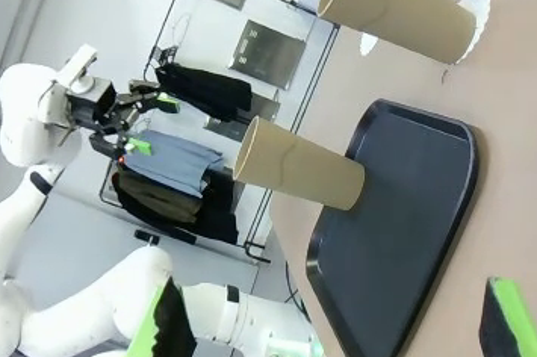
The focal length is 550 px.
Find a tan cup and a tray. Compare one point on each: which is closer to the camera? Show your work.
Tan cup: at (279, 159), depth ≈ 66.2 cm
Tray: at (375, 254), depth ≈ 59.4 cm
Comparison: 59.4 < 66.2
Closer to the camera: tray
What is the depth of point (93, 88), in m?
0.821
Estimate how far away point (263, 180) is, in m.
0.672
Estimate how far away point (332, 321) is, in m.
0.601
